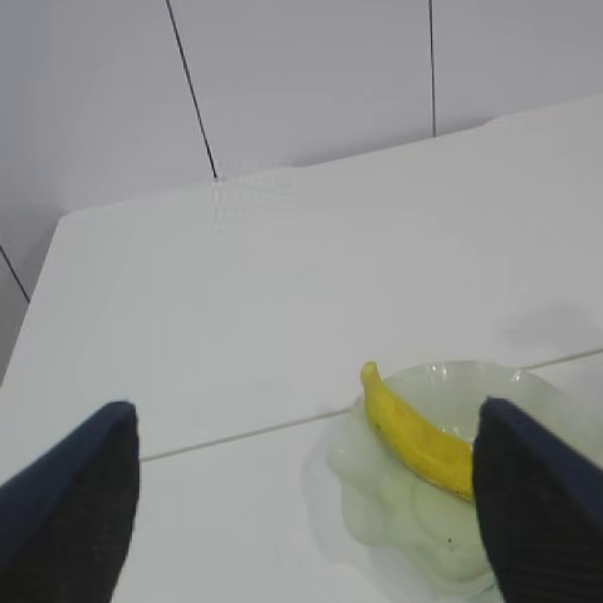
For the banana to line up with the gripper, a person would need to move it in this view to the left.
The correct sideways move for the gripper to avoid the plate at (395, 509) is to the left.
